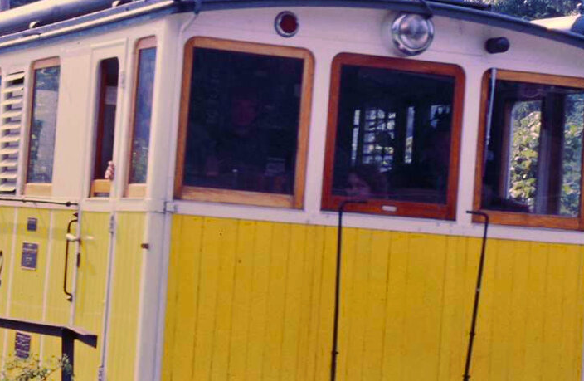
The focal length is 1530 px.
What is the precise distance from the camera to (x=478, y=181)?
331 inches

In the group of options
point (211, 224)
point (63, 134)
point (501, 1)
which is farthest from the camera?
point (501, 1)

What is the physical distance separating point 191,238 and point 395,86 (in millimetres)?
1435

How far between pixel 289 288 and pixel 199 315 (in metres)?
0.50

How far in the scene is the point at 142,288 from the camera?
778 centimetres

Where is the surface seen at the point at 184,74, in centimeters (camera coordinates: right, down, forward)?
(-56, -60, 790)

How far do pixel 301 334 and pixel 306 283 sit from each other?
267mm

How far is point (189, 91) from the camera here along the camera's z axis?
312 inches

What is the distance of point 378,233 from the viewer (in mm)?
8154

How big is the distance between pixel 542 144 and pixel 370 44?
50.8 inches

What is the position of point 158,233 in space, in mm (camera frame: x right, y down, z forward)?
(-685, 220, 7788)

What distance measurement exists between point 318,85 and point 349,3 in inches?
18.3

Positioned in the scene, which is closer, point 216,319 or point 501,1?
point 216,319

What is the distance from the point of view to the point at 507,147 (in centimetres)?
860

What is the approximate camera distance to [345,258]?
807 cm

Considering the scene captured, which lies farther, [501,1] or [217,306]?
[501,1]

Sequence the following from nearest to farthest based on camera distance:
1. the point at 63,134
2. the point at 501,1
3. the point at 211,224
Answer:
1. the point at 211,224
2. the point at 63,134
3. the point at 501,1

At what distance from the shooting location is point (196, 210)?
25.7 ft

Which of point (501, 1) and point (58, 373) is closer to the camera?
point (58, 373)

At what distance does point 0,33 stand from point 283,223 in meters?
4.01

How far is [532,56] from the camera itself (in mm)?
8586

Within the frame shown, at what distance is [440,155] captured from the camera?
27.5ft

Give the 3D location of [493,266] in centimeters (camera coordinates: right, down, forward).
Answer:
(111, 42, 842)
